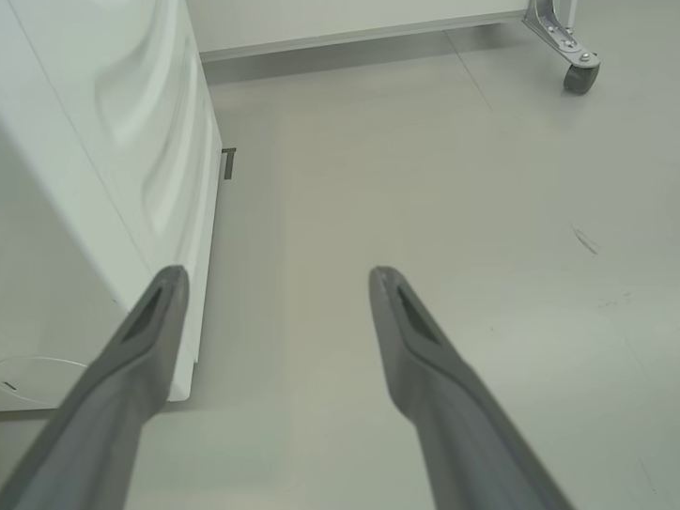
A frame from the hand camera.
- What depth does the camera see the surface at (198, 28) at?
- That's 85.1 cm.
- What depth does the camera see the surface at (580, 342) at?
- That's 51.7 cm.
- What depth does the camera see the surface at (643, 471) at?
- That's 42.5 cm.
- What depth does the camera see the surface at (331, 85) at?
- That's 94.1 cm.
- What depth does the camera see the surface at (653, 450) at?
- That's 43.7 cm.
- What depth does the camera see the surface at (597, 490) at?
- That's 41.3 cm.
